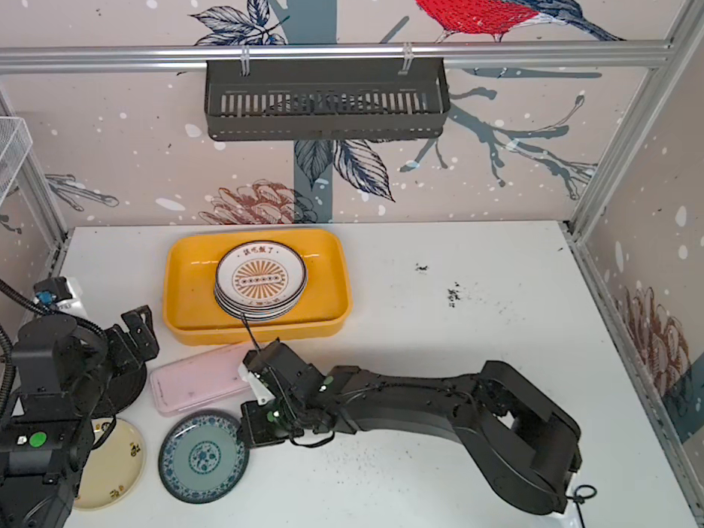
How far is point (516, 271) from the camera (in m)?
1.148
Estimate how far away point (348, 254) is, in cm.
117.9
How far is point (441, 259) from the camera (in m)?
1.171
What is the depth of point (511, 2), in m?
0.903
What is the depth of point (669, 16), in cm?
90.9
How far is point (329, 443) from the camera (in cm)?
78.7
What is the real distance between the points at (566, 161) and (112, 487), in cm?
107.1
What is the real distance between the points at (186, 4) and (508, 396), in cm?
77.3
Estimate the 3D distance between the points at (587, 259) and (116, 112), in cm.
105.7
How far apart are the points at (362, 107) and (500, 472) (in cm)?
75.5
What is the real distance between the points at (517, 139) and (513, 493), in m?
0.796
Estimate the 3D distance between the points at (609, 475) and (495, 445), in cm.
54.4
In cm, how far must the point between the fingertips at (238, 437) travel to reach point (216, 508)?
11.2
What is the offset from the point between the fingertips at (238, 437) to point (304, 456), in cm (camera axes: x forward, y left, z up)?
-0.6, -11.0, -2.9
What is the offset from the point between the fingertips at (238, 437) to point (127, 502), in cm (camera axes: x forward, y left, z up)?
-5.5, 16.5, -8.4
